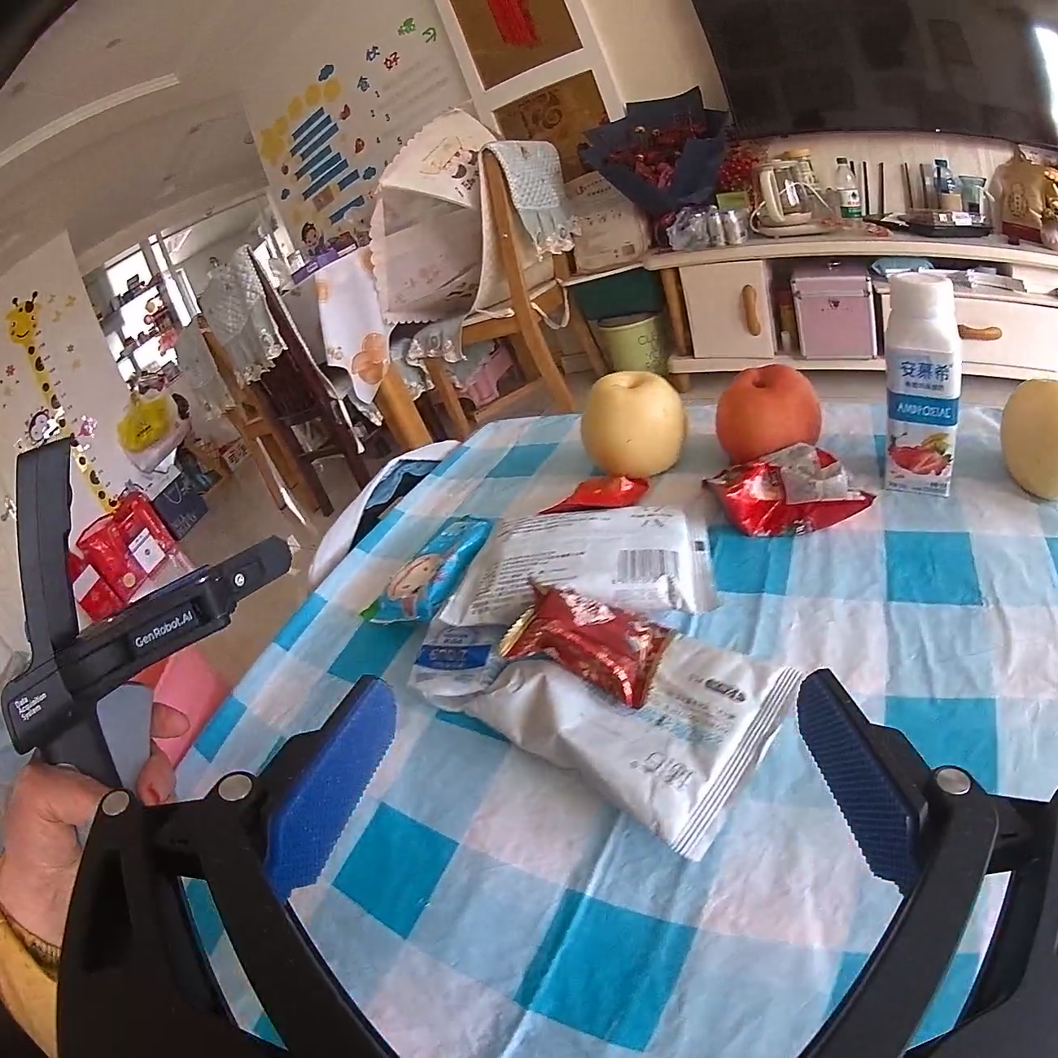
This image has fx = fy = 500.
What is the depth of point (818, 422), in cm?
31.5
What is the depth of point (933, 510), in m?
0.263
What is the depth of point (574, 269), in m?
1.513
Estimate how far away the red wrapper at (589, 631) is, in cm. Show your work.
True size ≈ 3.5 cm
Edges: (573, 673), (601, 602)
Size in the image = √((601 − 573)² + (673 − 602)²) = 76 px
Distance = focal length × true size ÷ size in the image = 500 × 3.5 ÷ 76 = 23.0 cm
